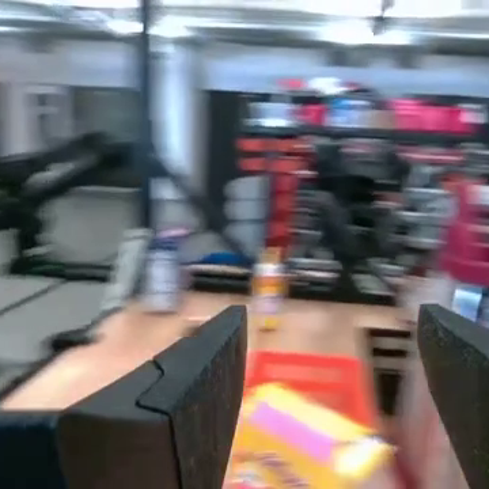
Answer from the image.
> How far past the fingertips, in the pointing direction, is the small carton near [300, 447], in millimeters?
65 millimeters
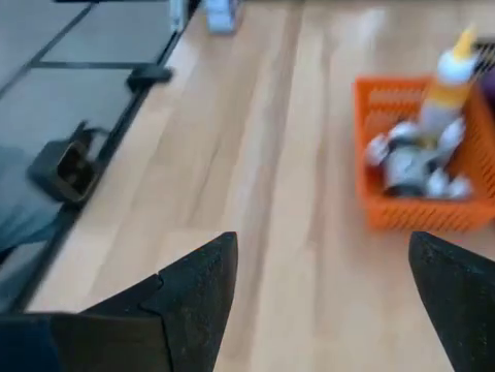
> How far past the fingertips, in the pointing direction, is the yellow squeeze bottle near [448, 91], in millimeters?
195 millimeters
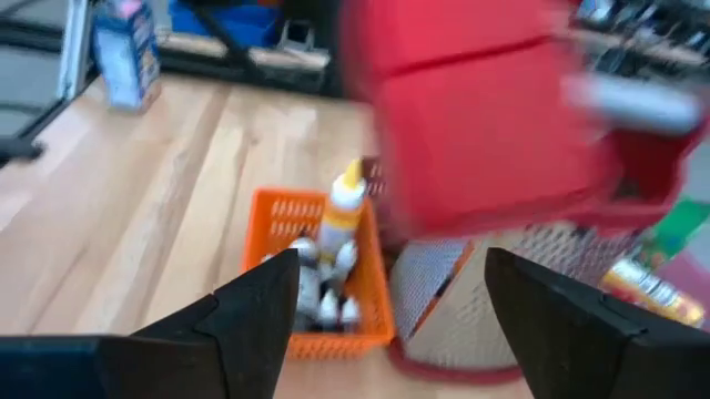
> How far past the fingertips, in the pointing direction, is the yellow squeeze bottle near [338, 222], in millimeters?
193 millimeters
